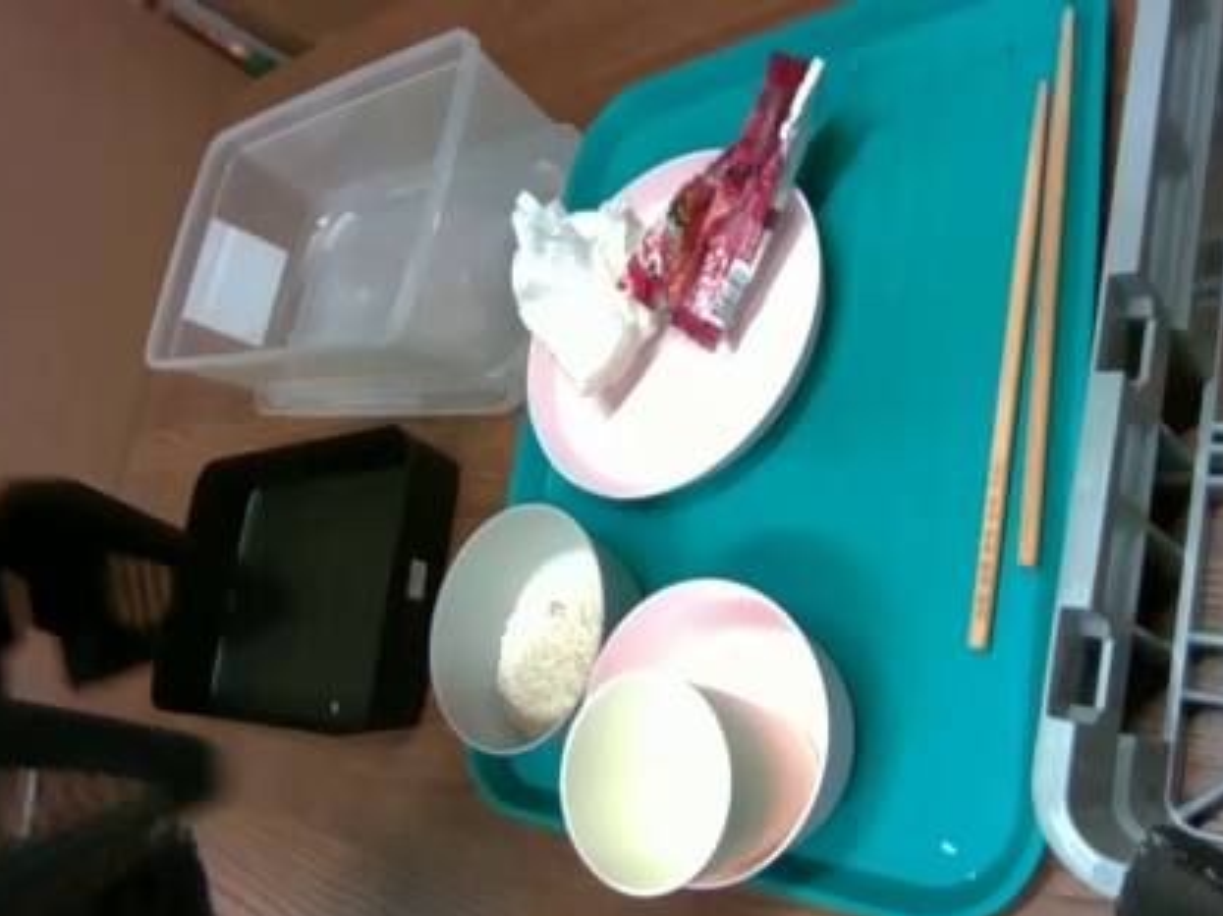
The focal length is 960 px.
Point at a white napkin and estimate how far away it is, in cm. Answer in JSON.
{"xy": [582, 313], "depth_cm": 49.8}
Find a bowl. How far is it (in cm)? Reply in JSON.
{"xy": [508, 658], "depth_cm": 50.7}
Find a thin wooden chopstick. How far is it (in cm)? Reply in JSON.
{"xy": [1038, 131], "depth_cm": 39.6}
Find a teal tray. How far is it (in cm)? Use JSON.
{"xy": [835, 519], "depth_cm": 41.7}
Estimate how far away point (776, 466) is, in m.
0.443
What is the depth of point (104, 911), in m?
0.078
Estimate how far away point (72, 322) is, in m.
0.896
